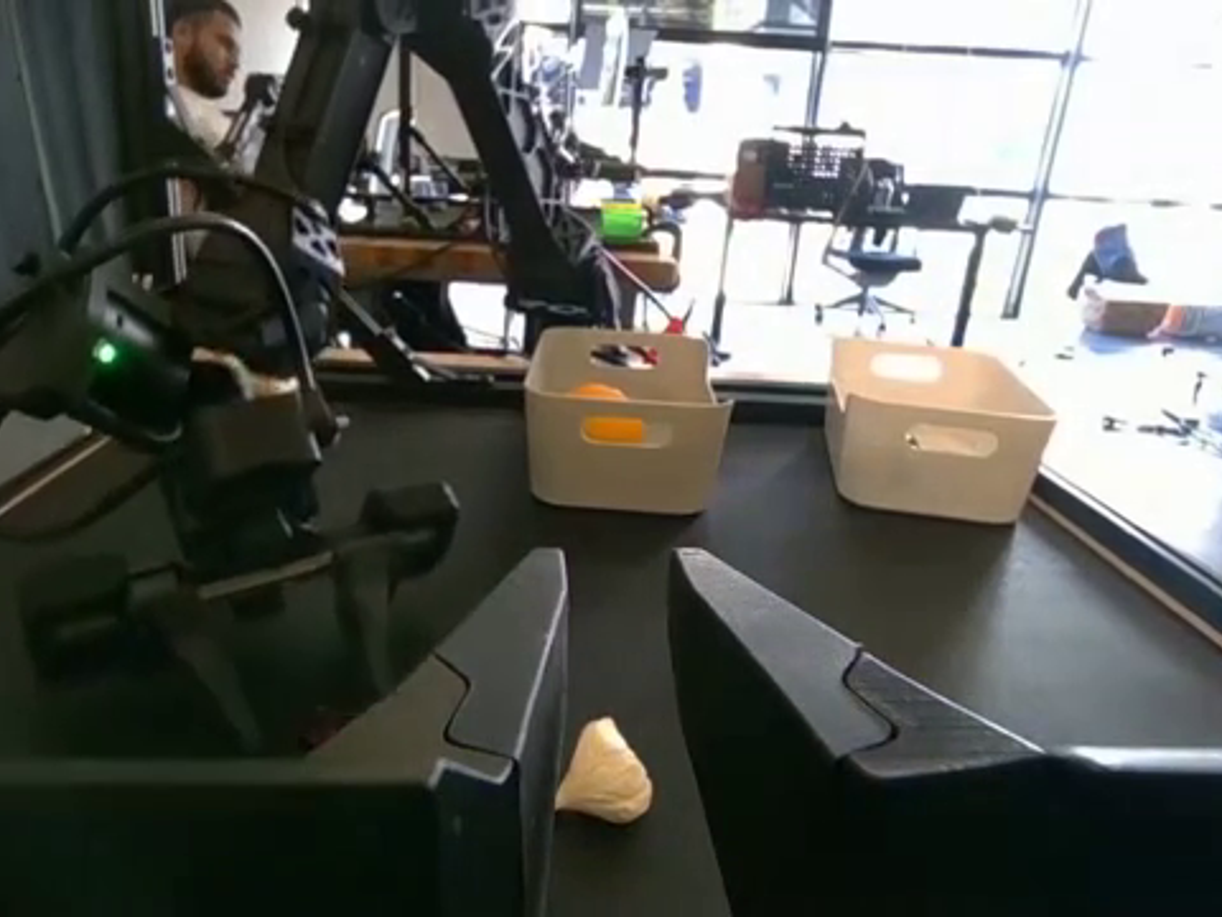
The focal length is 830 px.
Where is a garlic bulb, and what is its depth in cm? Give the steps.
Pixel: (607, 780)
Edges: (599, 816), (620, 732)
Apparent size = √((620 − 599)² + (816 − 732)²) = 87 px
Real size ≈ 3.0 cm
Distance = focal length × real size / apparent size = 830 × 3.0 / 87 = 28.6 cm
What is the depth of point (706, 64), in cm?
322.5
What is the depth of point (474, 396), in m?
0.775
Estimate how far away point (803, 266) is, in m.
3.288
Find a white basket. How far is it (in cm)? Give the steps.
Pixel: (653, 475)
Edges: (528, 414), (726, 429)
Apparent size = √((726 − 528)² + (429 − 414)²) = 199 px
Real size ≈ 13.0 cm
Distance = focal length × real size / apparent size = 830 × 13.0 / 199 = 54.2 cm
